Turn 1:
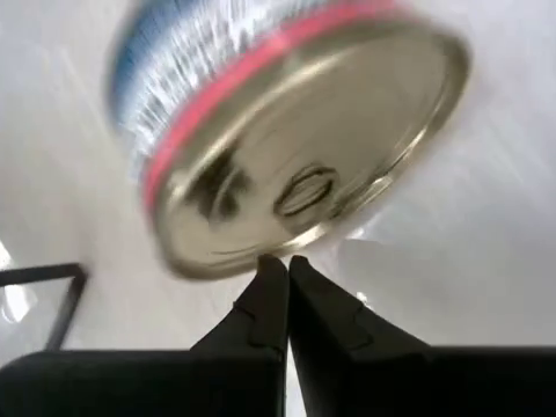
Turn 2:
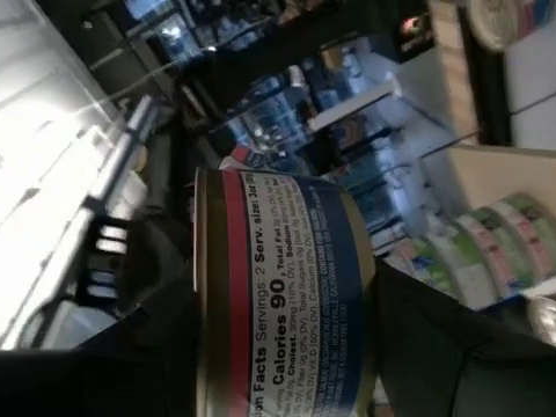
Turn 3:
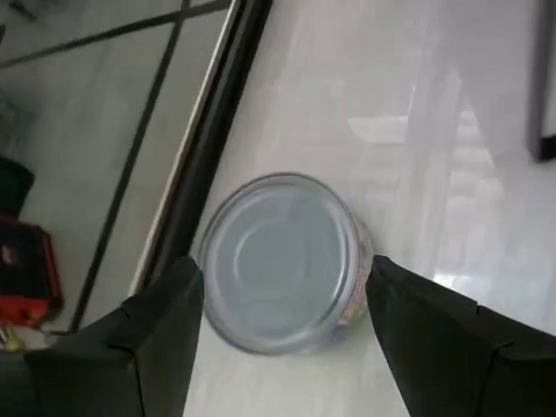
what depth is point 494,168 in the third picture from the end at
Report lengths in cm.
12.2 cm
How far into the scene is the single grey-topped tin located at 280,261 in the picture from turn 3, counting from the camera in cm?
17.2 cm
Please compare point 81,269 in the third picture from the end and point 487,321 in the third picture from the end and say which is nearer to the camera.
point 487,321 in the third picture from the end
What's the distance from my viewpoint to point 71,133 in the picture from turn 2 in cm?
323.2 cm
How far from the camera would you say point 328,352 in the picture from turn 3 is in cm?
18.2 cm
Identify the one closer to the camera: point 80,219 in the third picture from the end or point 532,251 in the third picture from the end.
point 532,251 in the third picture from the end
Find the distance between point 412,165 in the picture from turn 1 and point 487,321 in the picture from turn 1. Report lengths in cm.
5.5 cm
